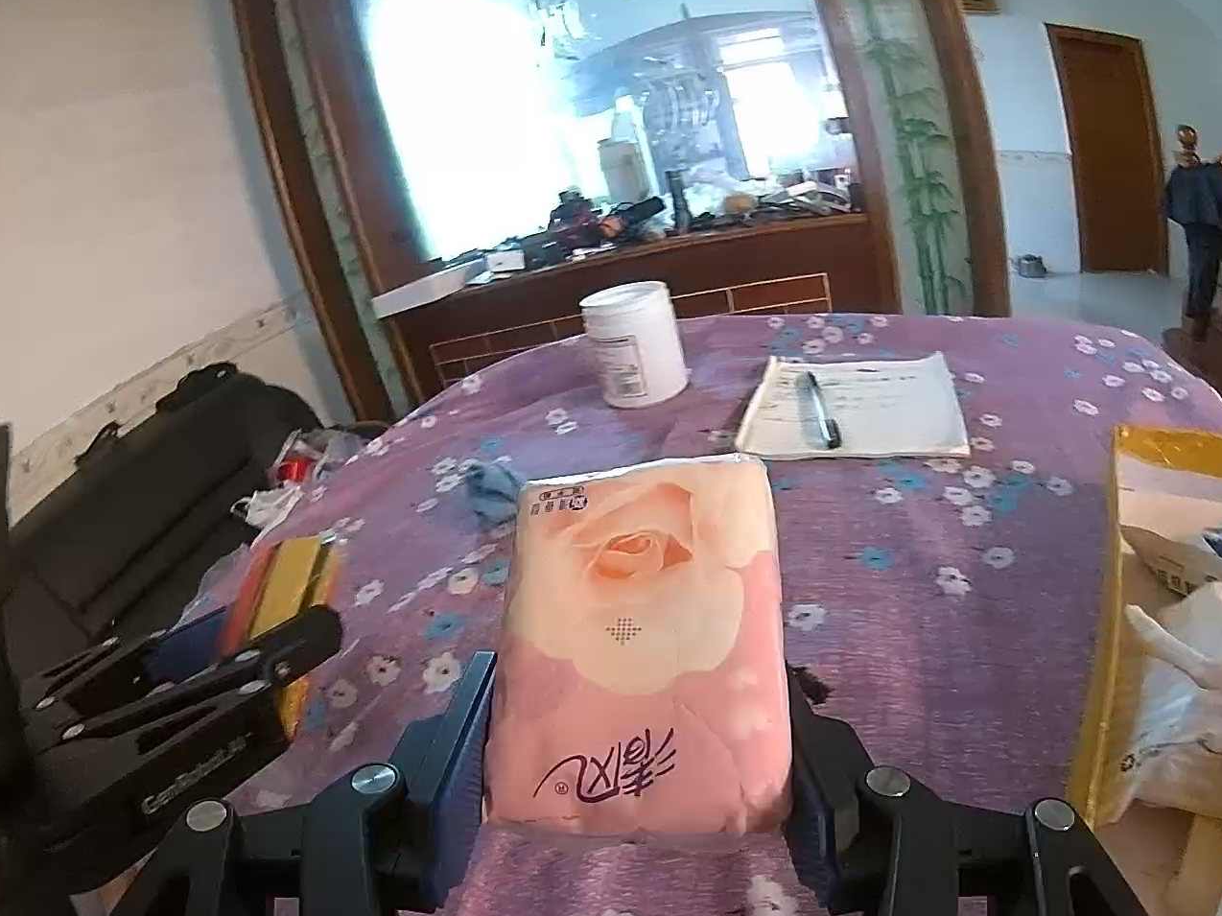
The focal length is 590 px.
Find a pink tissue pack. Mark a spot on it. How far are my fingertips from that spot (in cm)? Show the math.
Where the fingertips would meet: at (629, 674), depth ≈ 12.9 cm
Pink tissue pack: at (640, 646), depth ≈ 9.8 cm
Ahead = object depth − fingertip depth = 9.8 − 12.9 = -3.1 cm
Right of the fingertips ≈ 0.2 cm
Down from the fingertips ≈ -1.4 cm
Straight-line distance = √(ahead² + right² + down²) = √((-3.1)² + 0.2² + (-1.4)²) = 3.4 cm
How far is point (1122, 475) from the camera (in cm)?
26.5
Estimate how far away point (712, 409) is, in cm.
49.9
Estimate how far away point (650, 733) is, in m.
0.09
